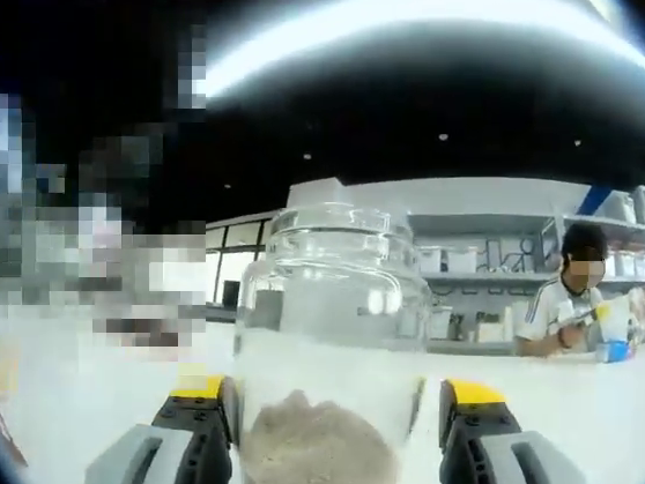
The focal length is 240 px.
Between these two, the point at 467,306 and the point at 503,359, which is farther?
the point at 467,306

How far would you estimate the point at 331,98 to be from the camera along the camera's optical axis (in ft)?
6.45

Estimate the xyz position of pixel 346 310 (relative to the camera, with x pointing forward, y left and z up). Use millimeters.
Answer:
(65, -6, -19)

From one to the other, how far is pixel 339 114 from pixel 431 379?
2320 millimetres

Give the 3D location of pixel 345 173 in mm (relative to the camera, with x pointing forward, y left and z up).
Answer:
(3049, -280, 881)

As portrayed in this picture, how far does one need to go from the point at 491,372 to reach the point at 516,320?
824 millimetres

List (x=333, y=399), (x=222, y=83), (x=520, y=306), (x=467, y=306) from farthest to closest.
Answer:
(x=467, y=306) > (x=222, y=83) > (x=520, y=306) > (x=333, y=399)

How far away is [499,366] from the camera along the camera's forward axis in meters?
0.49

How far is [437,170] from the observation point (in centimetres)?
265.5

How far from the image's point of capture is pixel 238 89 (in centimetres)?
184.9

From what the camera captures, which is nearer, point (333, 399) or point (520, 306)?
point (333, 399)

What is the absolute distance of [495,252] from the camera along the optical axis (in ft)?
6.90

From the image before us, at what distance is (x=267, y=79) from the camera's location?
1.75 meters

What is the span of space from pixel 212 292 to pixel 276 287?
15.658ft

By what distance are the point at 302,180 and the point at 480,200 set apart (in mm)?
2303

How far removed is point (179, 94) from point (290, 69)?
1145mm

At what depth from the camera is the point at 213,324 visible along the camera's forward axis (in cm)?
104.1

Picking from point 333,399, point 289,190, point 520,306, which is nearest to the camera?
point 333,399

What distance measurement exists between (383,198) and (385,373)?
2.95 metres

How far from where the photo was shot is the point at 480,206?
2340 millimetres

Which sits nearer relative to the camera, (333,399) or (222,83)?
(333,399)

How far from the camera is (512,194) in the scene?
7.159 feet

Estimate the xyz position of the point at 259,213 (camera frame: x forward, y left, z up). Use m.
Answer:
(4.315, 1.141, 0.534)
